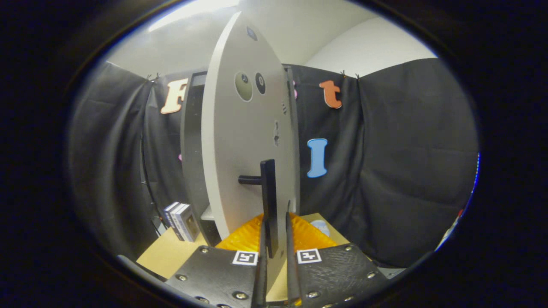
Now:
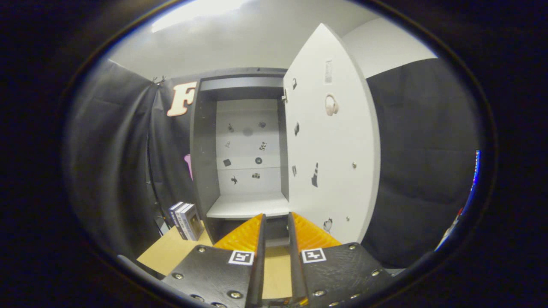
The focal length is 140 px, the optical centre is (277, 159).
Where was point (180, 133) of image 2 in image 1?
[174, 131]
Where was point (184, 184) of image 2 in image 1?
[179, 184]
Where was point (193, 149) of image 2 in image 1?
[184, 149]
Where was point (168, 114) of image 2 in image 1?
[162, 111]
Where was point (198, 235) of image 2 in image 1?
[194, 236]
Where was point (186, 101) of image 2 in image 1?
[179, 97]
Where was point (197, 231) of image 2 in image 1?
[193, 232]
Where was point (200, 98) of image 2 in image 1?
[192, 94]
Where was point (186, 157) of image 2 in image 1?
[180, 157]
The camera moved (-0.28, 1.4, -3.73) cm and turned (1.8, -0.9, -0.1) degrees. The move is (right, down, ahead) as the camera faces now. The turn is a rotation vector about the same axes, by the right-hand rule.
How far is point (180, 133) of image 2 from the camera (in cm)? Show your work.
Same point in image 1: (174, 131)
Lens distortion: too large to triangulate
Depth ≈ 80.4 cm
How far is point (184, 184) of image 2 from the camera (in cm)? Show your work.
Same point in image 1: (179, 184)
Lens distortion: too large to triangulate
Depth ≈ 84.0 cm
